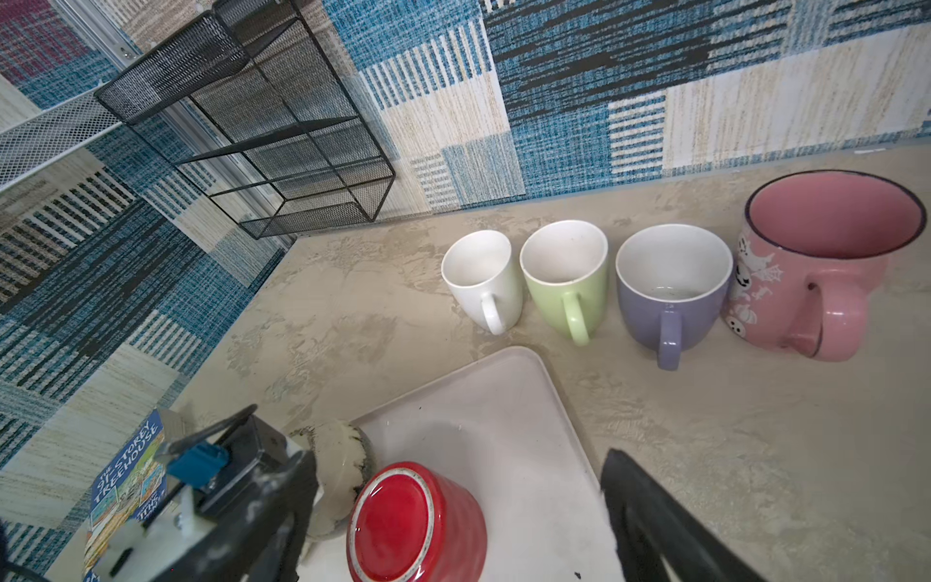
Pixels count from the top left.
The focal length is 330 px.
**Question:** For reaching the green mug at (564, 253), does the tray at (483, 425) go up or down in the picture?
**Answer:** up

**Question:** The tray at (483, 425) doesn't move. Which way, right or left, does the red mug at (826, 221) need to travel in the image to reach it?
**Answer:** left

**Question:** In this image, would the red mug at (826, 221) be right or left of the green mug at (564, 253)?
**Answer:** right

**Question:** Answer up or down. In the frame, which way is the tray at (483, 425) from the white mug at (489, 296)?
**Answer:** down

**Question:** Where the white mug at (489, 296) is the reference, is the red mug at (826, 221) right or left of it in the photo?
**Answer:** right

**Question:** Would going 17 cm forward take the gripper's fingertips beyond the white mug at (489, 296)? Return a boolean.
**Answer:** False

